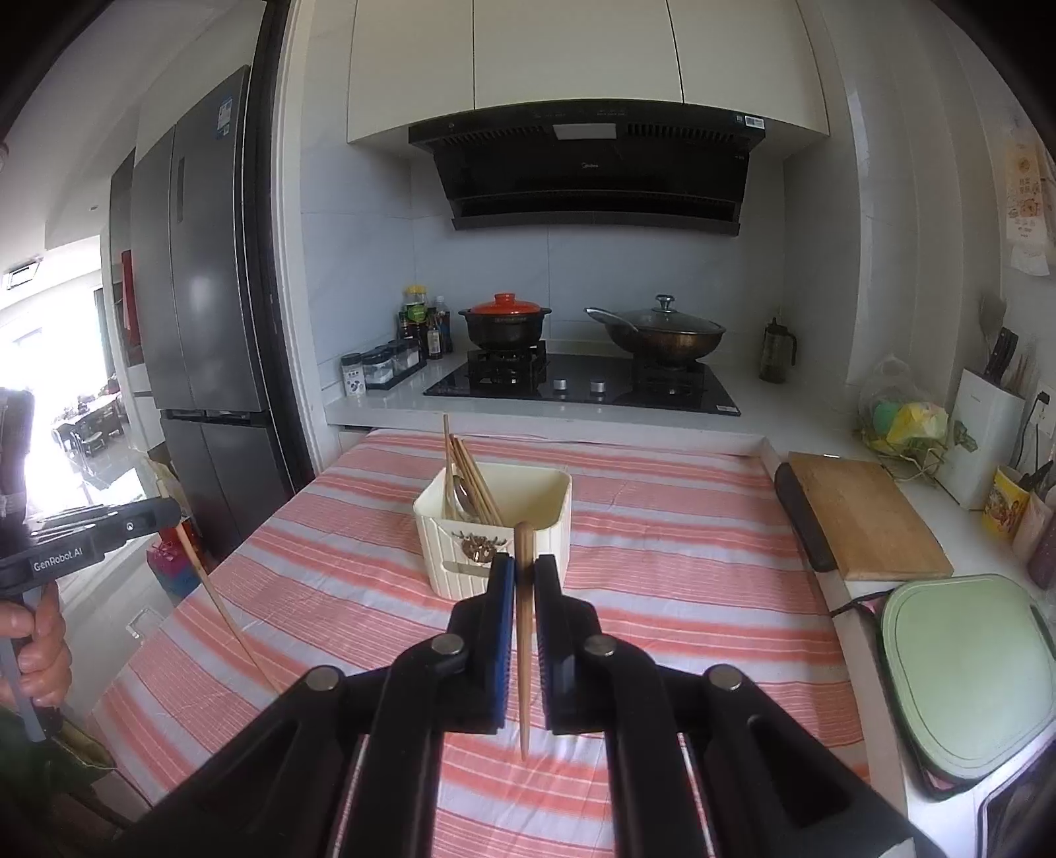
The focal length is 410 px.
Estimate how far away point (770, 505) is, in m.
0.59
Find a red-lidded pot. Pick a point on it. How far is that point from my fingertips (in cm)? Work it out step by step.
Where the fingertips would meet: at (524, 568), depth ≈ 12.9 cm
Red-lidded pot: at (507, 323), depth ≈ 98.9 cm
Ahead = object depth - fingertip depth = 98.9 - 12.9 = 86.0 cm
Right of the fingertips ≈ -3.5 cm
Down from the fingertips ≈ -37.4 cm
Total distance = sqrt(ahead^2 + right^2 + down^2) = sqrt(86.0^2 + (-3.5)^2 + (-37.4)^2) = 93.8 cm
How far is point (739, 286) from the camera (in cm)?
107.0
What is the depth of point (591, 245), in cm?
114.3
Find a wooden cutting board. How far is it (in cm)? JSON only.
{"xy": [859, 501], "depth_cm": 45.3}
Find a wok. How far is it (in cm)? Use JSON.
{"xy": [661, 334], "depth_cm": 84.8}
